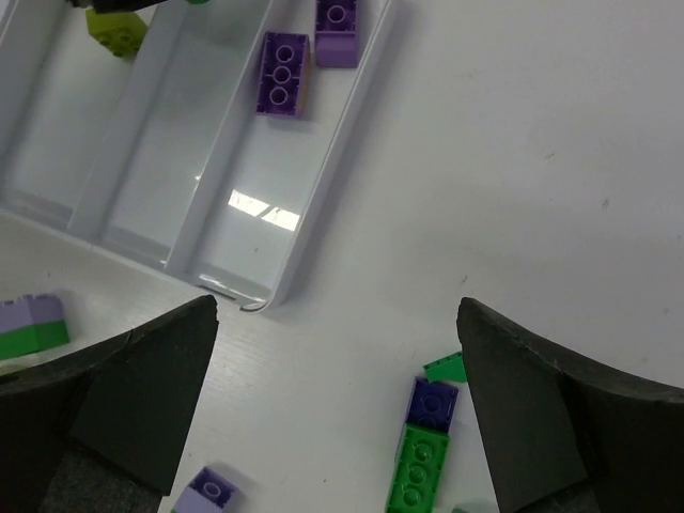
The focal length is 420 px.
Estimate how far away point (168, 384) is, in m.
0.11
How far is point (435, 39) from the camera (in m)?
0.33
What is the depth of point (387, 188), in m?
0.32
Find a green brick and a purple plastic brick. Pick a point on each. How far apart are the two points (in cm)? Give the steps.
Green brick: at (423, 446), depth ≈ 28.9 cm
Purple plastic brick: at (336, 42), depth ≈ 30.9 cm
Gap in the image plane ≈ 29.6 cm
Depth gap = 30.9 − 28.9 = 2.0 cm
Total distance = √(gap in the image plane² + depth gap²) = √(29.6² + 2.0²) = 29.7 cm
